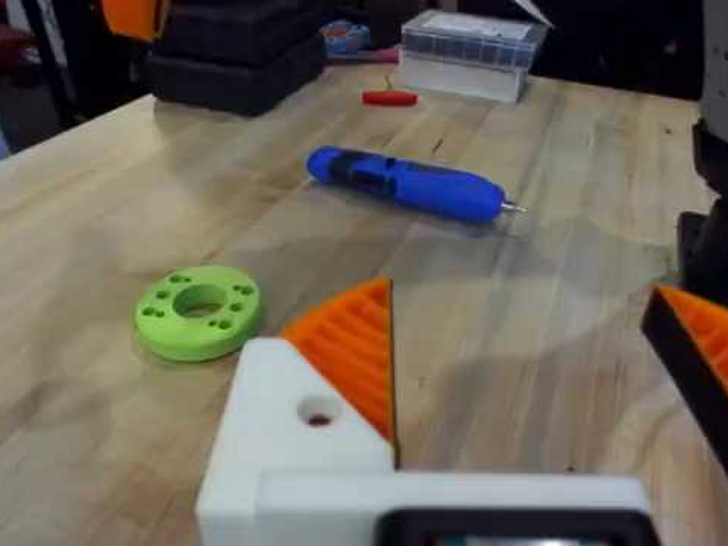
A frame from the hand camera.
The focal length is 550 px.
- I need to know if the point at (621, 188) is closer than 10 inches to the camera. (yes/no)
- no
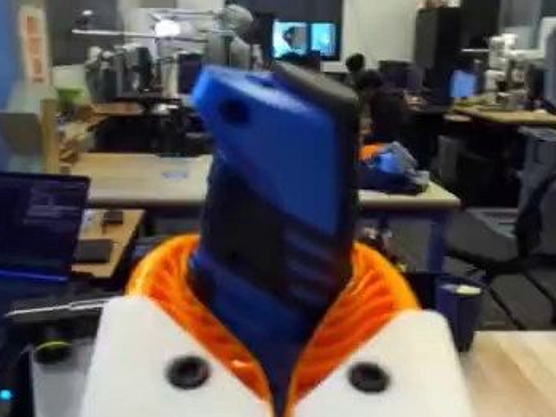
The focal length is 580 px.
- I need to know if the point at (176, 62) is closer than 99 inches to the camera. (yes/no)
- no
